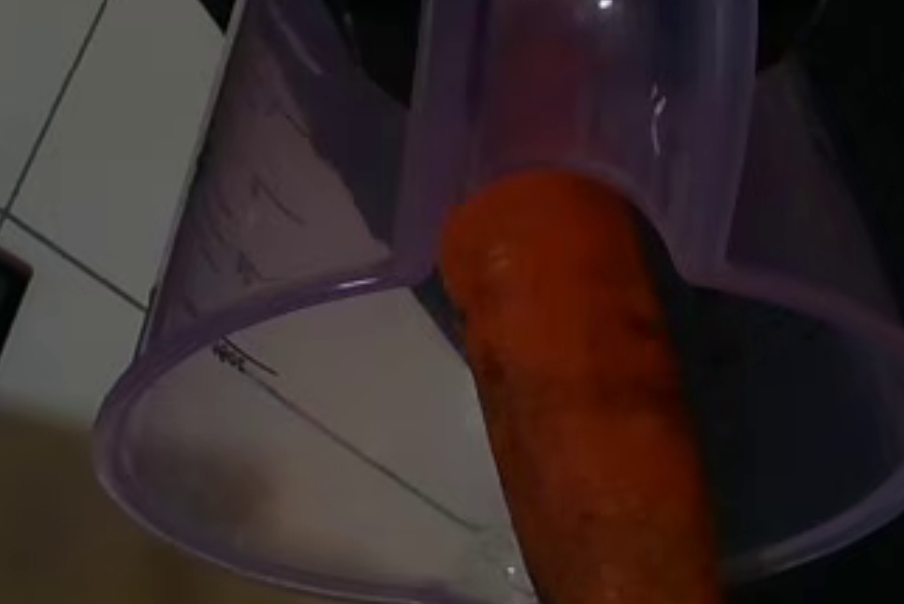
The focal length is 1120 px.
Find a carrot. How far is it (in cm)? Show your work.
Location: (602, 518)
Edges: (523, 554), (710, 502)
Span in pixels = √((710 - 523)² + (554 - 502)²) = 194 px
True span ≈ 1.8 cm
Depth = focal length × true span / span in pixels = 1120 × 1.8 / 194 = 10.4 cm
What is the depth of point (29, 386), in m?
0.85
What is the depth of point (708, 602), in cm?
10.2
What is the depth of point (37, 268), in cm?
84.0
